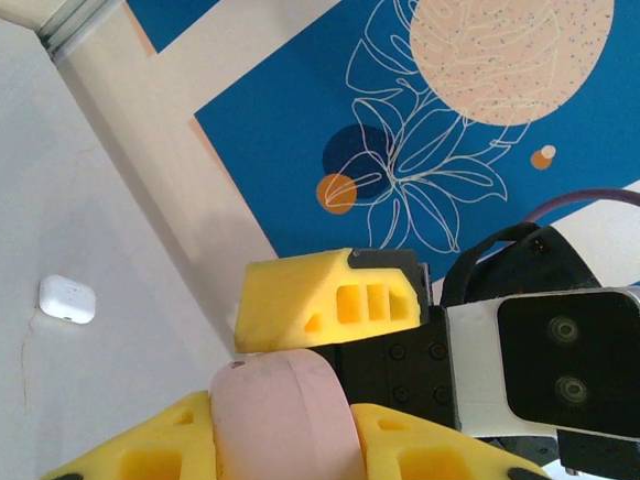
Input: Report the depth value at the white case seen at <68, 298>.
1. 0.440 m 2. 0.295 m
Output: 1.
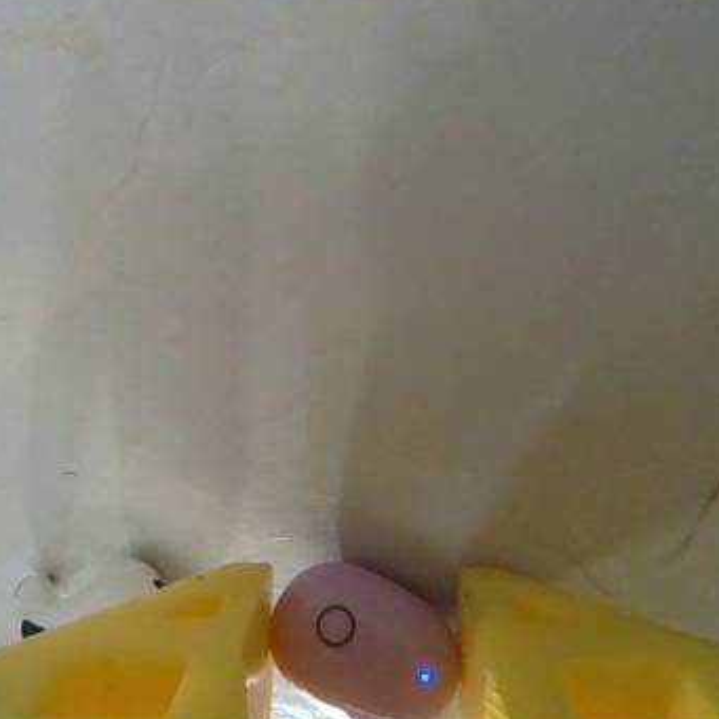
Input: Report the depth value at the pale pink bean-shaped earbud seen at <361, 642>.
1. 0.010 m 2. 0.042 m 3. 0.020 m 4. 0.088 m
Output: 4.
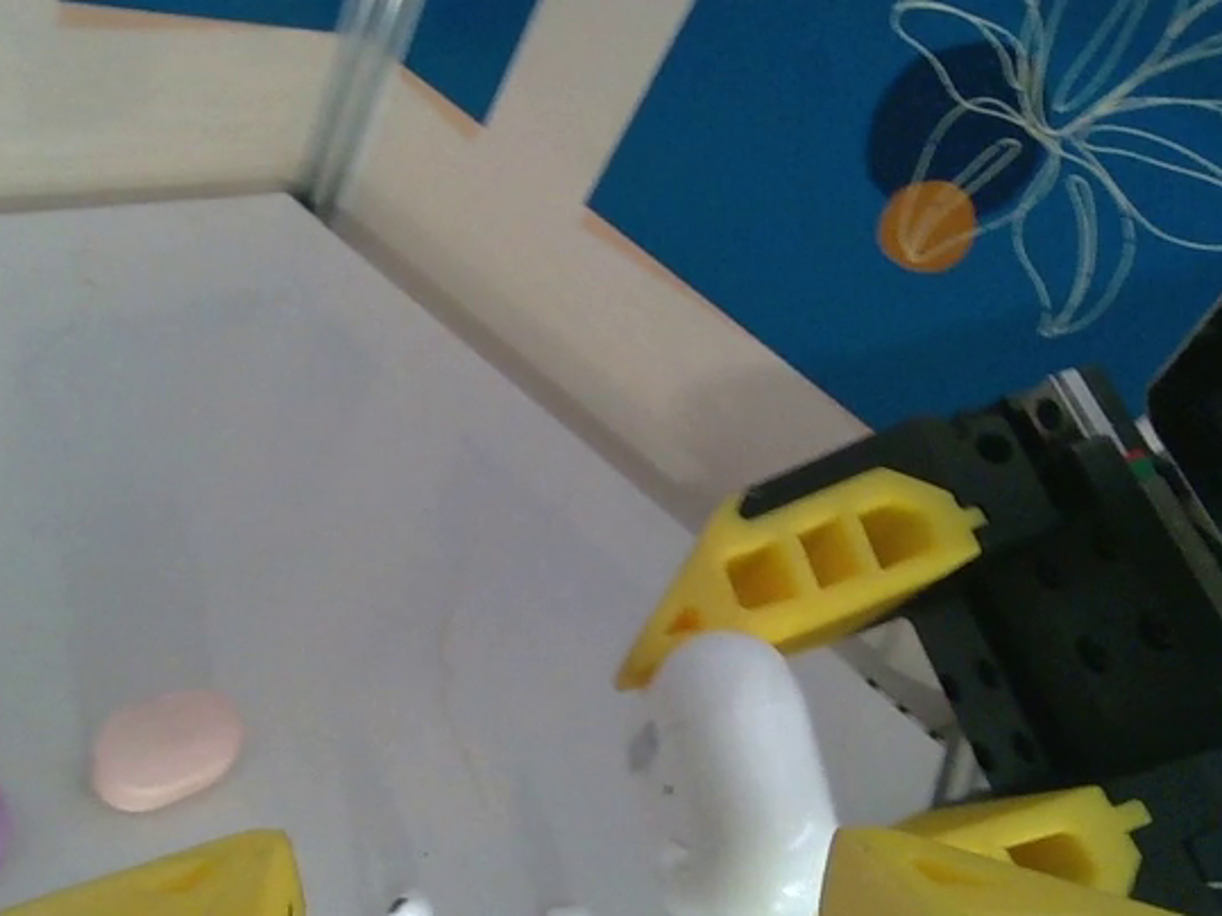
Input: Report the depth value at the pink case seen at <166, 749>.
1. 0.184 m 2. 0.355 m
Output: 2.
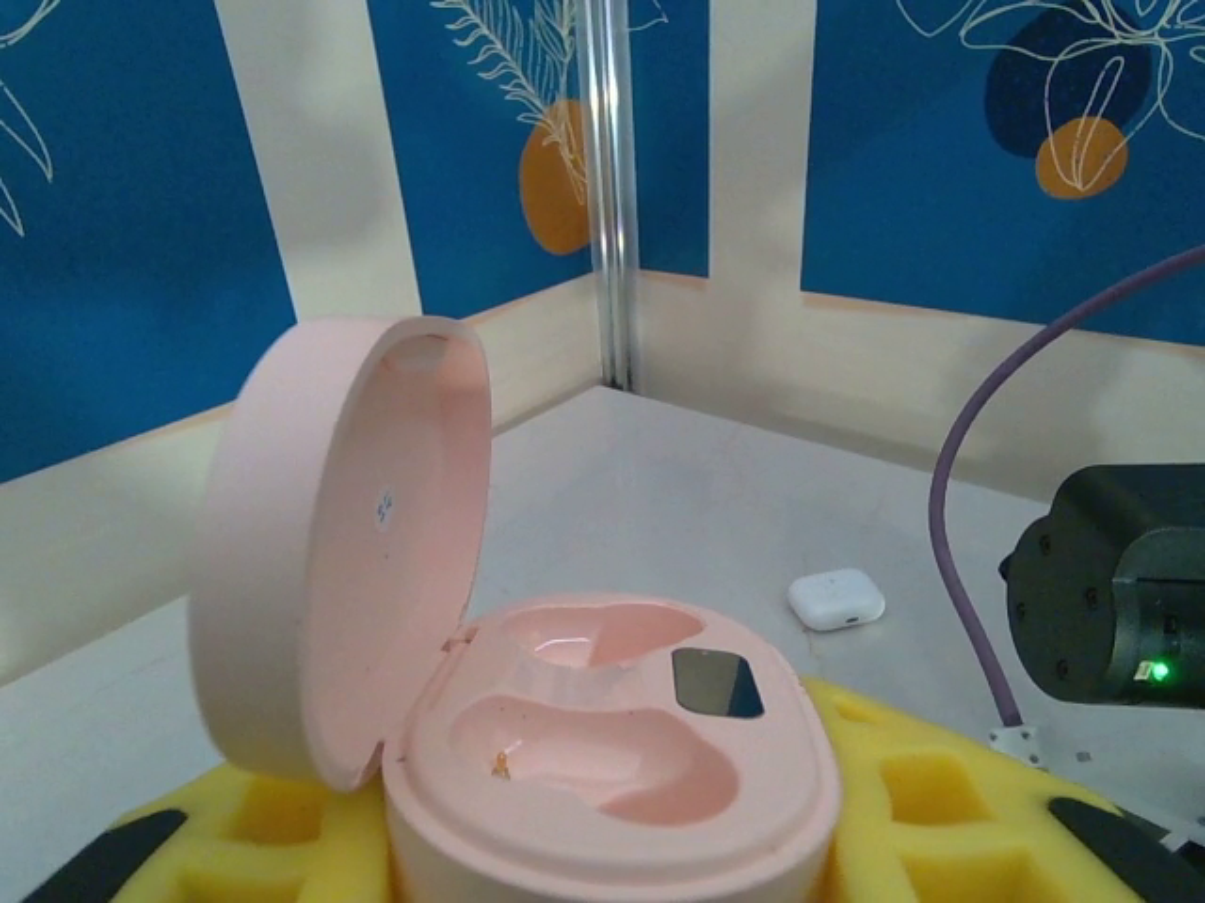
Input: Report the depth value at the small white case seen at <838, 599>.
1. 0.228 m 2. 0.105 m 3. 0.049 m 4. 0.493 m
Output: 4.
